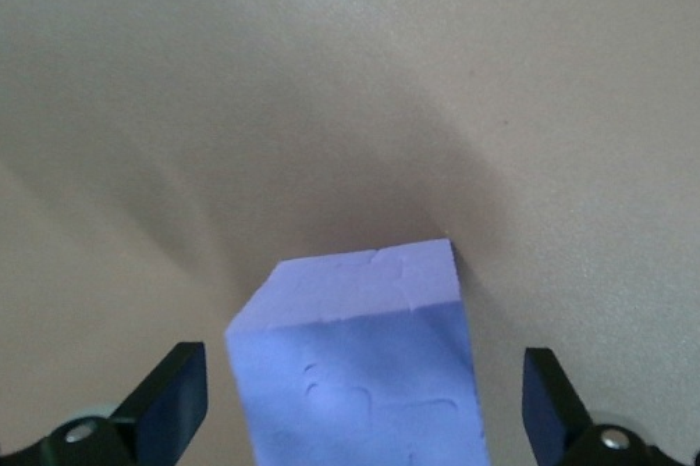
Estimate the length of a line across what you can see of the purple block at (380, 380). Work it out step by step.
True span ≈ 5.7 cm
Endpoints: (242, 403), (471, 365)
Span in the image = √((471 − 242)² + (403 − 365)²) = 232 px
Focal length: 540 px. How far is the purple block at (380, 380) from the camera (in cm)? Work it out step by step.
Distance = focal length × true span / span in the image = 540 × 5.7 / 232 = 13.3 cm
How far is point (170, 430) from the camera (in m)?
0.128
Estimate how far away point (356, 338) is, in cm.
12.6
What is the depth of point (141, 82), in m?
0.184
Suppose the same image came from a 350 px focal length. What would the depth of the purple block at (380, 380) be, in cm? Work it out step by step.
Distance = focal length × true span / span in the image = 350 × 5.7 / 232 = 8.6 cm
